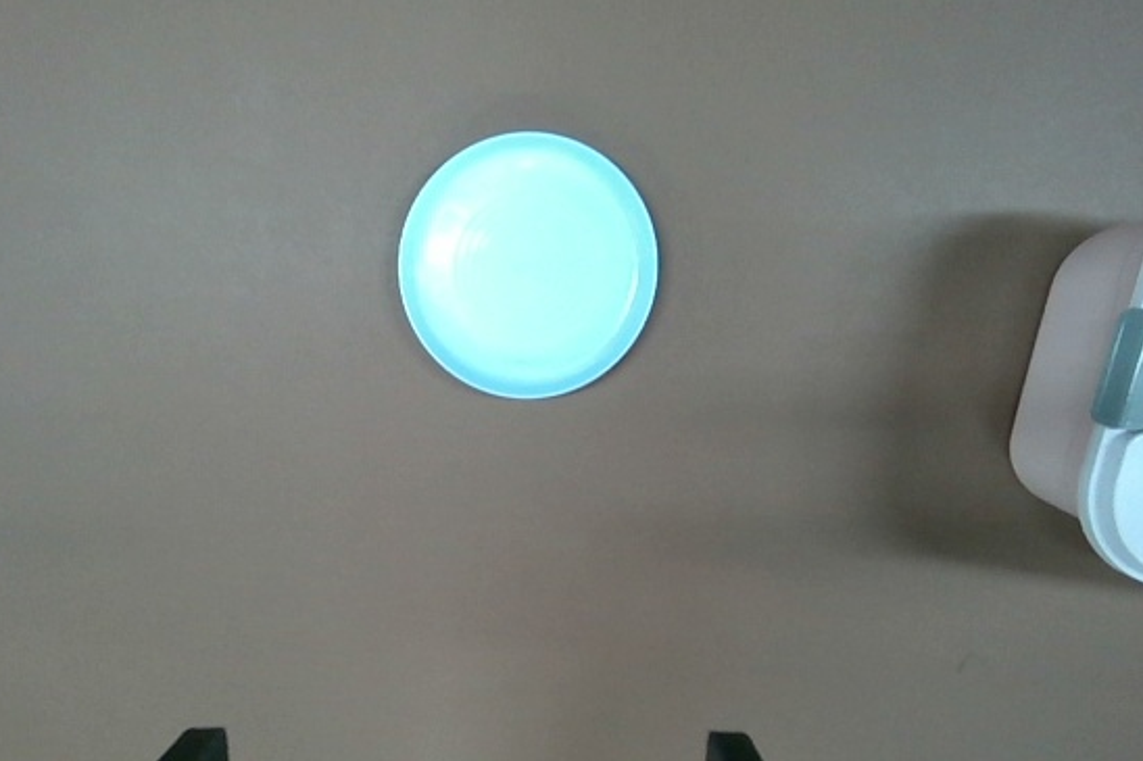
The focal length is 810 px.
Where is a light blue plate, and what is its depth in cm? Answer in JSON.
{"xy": [526, 242], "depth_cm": 58.1}
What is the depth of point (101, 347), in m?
0.62
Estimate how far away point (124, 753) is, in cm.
69.9
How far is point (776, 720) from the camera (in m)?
0.65
